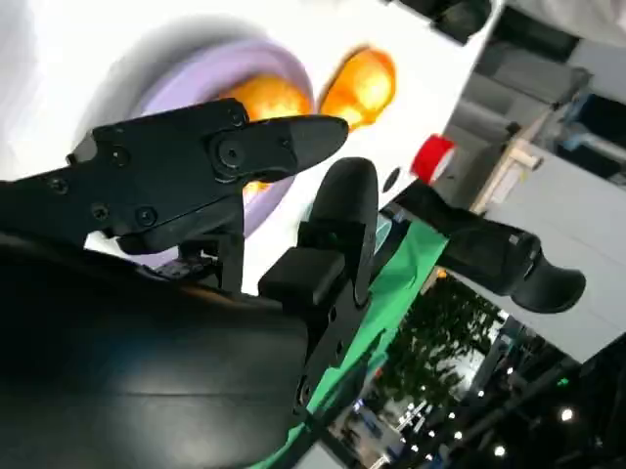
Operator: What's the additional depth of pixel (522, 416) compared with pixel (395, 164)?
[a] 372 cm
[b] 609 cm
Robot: a
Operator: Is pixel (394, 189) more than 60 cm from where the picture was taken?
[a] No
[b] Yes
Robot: b
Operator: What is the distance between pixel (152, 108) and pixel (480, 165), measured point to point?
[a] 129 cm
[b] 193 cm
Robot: b
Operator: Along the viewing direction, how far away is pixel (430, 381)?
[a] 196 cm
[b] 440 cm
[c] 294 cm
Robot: b
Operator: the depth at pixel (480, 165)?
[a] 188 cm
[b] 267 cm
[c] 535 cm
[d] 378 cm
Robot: a
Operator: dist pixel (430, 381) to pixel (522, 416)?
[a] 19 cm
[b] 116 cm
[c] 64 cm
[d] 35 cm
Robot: b
